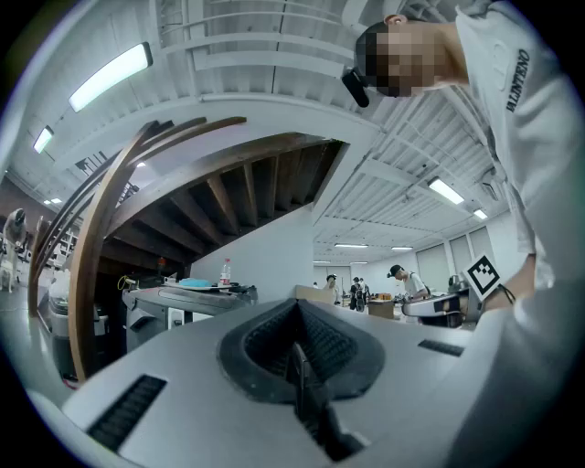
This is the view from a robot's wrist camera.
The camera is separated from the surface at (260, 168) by 4 feet.
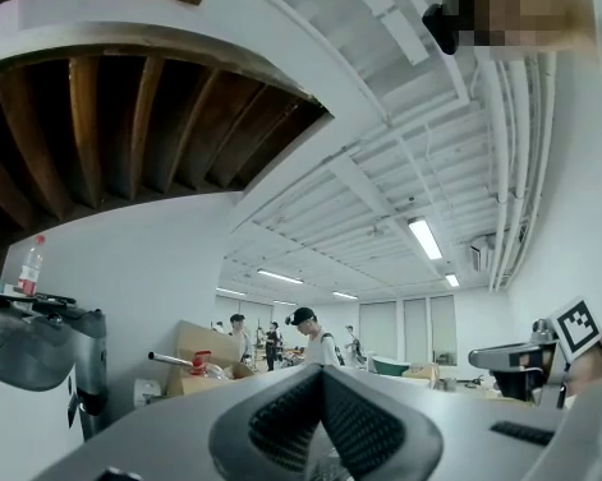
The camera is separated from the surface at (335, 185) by 7 feet.
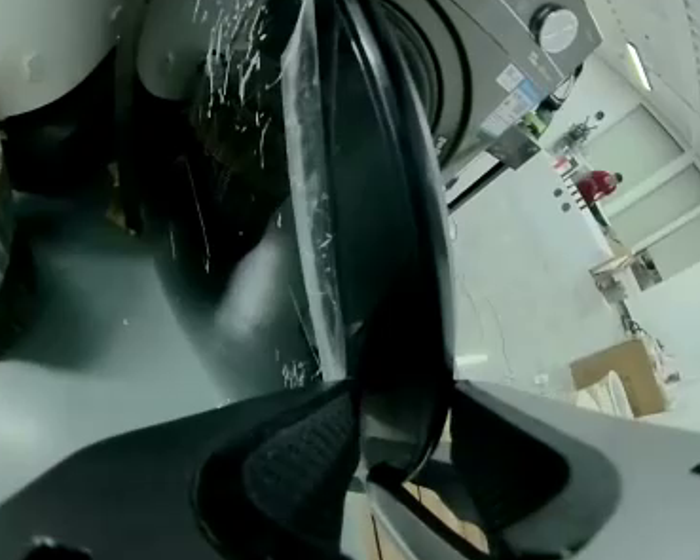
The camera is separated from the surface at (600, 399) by 4 feet.
